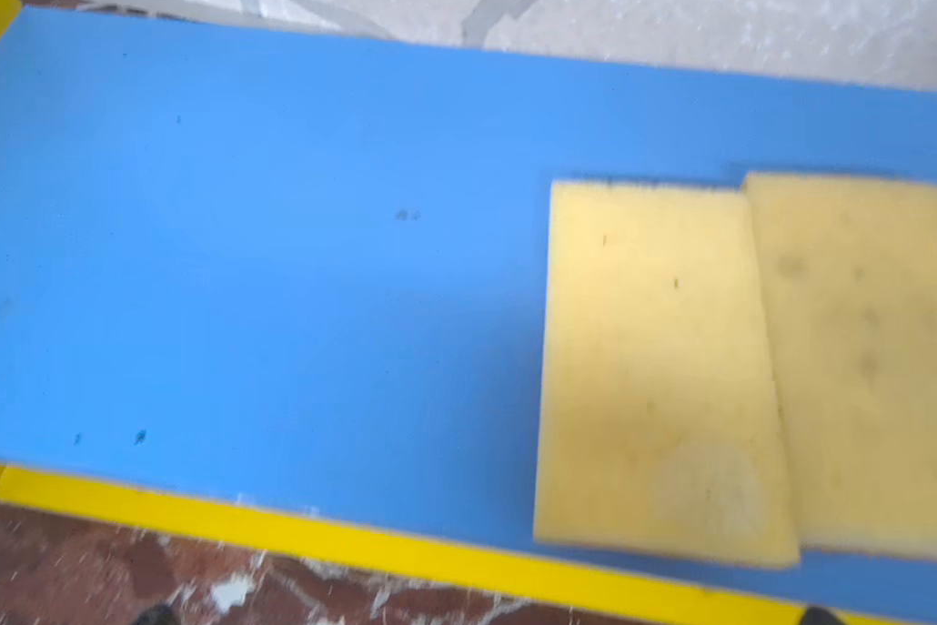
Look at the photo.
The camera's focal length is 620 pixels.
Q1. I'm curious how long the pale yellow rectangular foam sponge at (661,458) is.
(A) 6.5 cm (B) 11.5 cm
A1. B

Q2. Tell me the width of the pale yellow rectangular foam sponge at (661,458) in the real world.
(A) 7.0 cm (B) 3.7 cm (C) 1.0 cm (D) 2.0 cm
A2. A

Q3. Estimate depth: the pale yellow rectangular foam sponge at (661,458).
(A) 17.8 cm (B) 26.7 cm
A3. A

